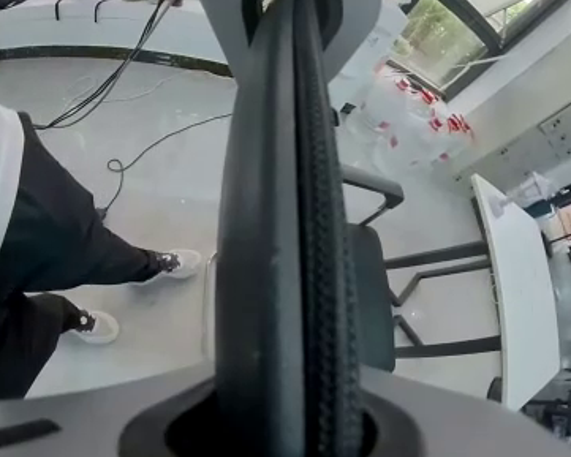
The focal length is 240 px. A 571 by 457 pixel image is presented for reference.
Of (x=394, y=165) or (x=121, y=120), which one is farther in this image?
(x=394, y=165)

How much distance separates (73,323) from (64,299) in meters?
0.094

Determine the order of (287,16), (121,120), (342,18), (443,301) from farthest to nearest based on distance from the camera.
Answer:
(443,301), (121,120), (342,18), (287,16)

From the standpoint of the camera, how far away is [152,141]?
1.069 meters

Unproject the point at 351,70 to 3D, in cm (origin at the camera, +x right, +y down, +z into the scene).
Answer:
(36.7, -86.1, 114.8)

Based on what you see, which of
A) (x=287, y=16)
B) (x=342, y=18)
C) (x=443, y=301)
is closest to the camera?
(x=287, y=16)

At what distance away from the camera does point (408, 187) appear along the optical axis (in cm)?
172.0

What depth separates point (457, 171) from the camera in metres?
1.738

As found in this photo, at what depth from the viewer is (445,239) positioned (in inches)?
66.98

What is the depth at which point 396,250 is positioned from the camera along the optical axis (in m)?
1.448

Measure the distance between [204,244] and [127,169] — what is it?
20.59 inches

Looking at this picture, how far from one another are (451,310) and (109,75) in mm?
2686

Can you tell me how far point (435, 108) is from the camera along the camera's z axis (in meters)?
1.379

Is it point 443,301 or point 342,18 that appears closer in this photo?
point 342,18

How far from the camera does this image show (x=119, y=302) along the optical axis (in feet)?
2.646

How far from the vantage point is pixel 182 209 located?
1026mm

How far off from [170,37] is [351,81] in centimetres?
109.5

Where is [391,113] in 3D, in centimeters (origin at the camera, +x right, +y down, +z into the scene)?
(70.5, -76.6, 143.4)

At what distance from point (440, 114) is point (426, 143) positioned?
0.818 ft

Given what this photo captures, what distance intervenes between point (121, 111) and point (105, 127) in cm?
13.1

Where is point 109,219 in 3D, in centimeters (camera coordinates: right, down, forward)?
(-76.3, -4.5, 89.2)

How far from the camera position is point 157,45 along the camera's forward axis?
3.682ft

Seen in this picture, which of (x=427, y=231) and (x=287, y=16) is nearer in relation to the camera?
(x=287, y=16)
